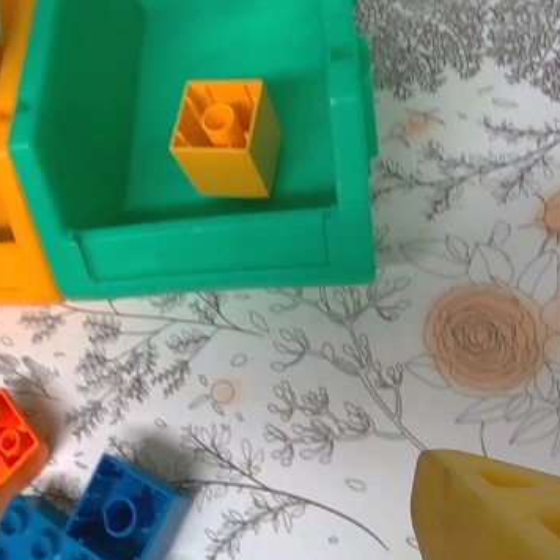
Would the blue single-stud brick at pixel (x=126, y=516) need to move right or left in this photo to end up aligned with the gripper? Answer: Right
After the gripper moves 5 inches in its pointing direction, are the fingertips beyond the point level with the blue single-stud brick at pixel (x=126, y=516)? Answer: Yep
